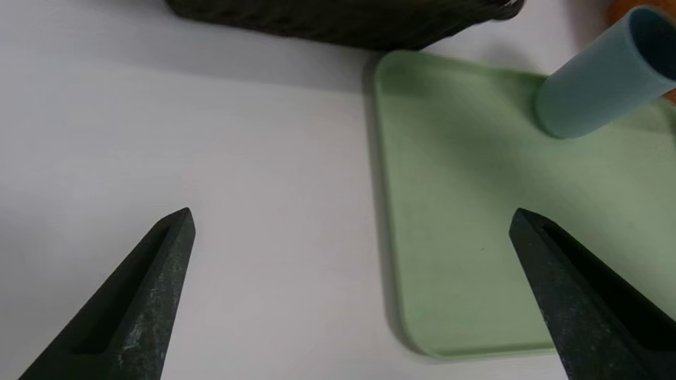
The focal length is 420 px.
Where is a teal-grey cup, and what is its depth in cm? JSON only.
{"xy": [635, 63], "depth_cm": 32.1}
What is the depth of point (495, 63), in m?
0.426
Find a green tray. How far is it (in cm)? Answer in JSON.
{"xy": [474, 165], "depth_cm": 37.9}
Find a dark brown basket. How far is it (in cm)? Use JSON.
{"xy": [384, 25], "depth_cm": 34.3}
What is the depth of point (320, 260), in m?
0.315
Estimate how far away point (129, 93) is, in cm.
31.1
